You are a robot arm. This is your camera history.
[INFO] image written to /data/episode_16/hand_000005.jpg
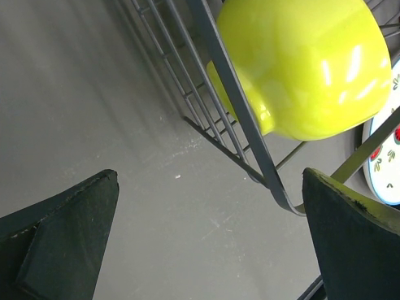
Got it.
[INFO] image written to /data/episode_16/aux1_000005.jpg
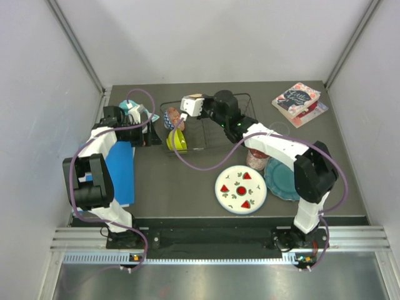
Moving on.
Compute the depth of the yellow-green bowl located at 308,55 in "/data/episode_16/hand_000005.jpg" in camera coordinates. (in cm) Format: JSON {"result_cm": 13.5}
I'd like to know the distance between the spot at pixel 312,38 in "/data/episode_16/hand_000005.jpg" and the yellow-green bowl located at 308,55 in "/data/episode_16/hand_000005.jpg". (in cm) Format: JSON {"result_cm": 0.7}
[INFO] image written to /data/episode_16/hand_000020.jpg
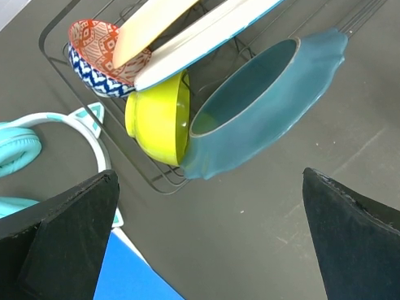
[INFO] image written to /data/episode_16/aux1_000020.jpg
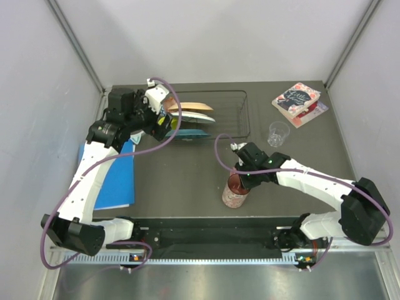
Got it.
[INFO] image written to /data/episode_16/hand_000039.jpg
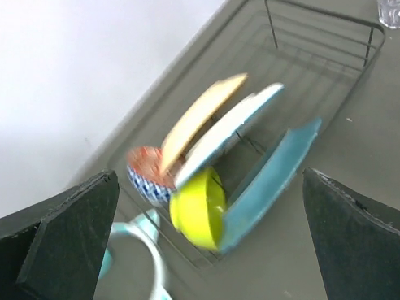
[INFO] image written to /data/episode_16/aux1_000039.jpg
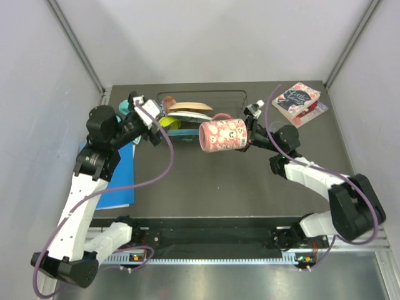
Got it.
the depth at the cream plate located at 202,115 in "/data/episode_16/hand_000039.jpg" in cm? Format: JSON {"result_cm": 39.2}
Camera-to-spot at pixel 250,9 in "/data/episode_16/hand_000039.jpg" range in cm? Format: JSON {"result_cm": 69.2}
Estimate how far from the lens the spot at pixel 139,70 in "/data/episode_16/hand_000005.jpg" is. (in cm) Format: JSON {"result_cm": 21.9}
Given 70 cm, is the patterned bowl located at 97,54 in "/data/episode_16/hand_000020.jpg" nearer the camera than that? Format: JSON {"result": true}
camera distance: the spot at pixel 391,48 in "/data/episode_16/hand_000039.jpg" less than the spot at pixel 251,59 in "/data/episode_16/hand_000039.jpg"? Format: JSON {"result": true}
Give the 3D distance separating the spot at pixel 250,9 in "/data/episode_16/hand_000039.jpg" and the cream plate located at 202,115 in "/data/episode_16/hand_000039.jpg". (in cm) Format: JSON {"result_cm": 41.8}
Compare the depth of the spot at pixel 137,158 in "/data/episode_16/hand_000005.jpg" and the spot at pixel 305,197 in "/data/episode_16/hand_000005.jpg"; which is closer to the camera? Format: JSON {"result": "spot at pixel 305,197 in \"/data/episode_16/hand_000005.jpg\""}
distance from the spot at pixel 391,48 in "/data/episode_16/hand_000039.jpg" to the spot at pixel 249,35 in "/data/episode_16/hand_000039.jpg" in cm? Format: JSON {"result_cm": 27.2}
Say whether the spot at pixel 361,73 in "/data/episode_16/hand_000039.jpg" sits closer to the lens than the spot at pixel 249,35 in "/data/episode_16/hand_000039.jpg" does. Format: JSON {"result": true}
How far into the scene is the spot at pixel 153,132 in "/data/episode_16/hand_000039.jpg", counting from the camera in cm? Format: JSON {"result_cm": 66.1}
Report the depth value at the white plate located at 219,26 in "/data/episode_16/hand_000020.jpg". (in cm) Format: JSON {"result_cm": 24.7}
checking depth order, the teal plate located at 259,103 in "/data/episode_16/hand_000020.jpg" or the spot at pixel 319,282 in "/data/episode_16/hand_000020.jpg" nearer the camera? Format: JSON {"result": "teal plate located at 259,103 in \"/data/episode_16/hand_000020.jpg\""}
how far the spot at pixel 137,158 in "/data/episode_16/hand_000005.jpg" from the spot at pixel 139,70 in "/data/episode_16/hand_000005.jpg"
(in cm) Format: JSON {"result_cm": 6.3}
